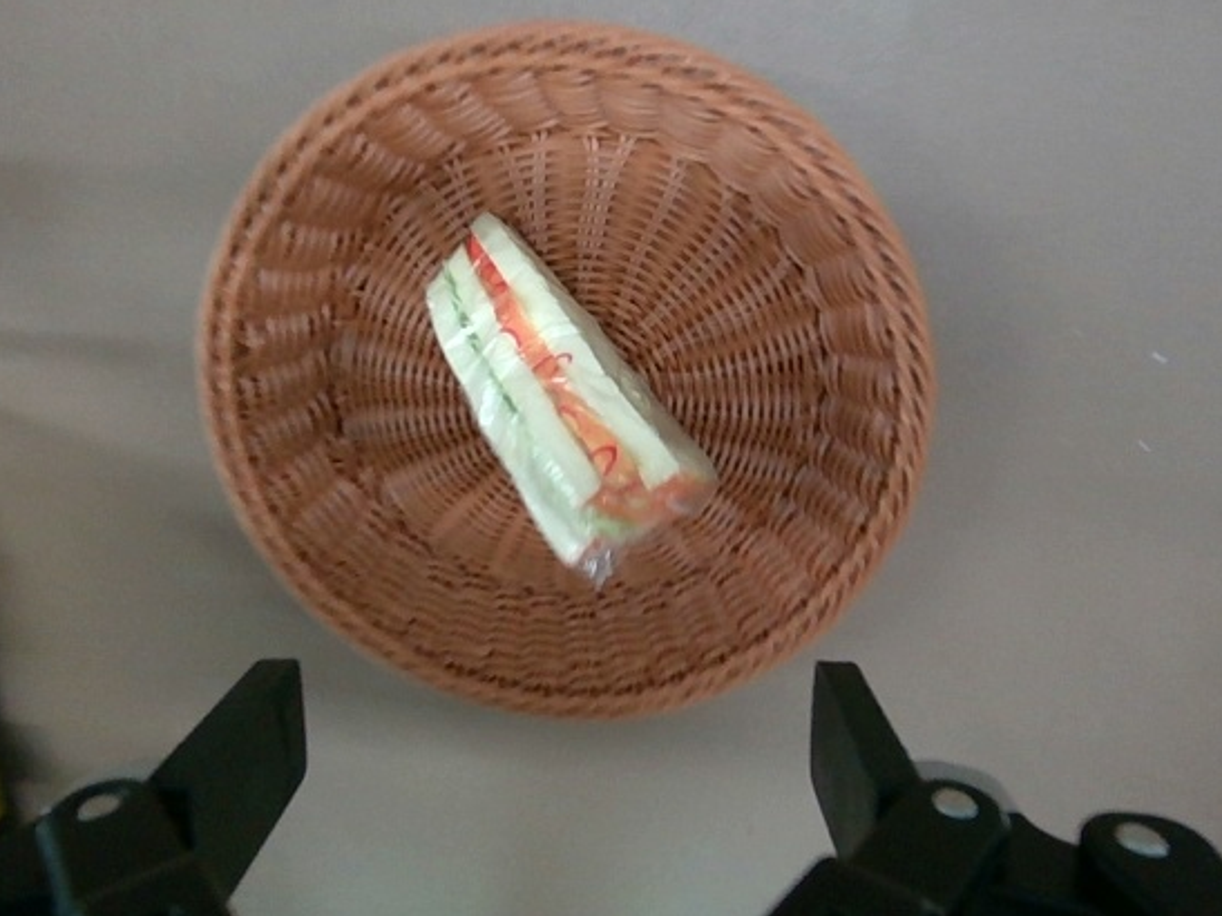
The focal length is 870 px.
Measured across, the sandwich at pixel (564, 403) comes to 58 mm.
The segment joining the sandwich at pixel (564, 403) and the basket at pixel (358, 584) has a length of 160 mm.
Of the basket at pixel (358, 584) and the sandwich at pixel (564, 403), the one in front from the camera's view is the sandwich.
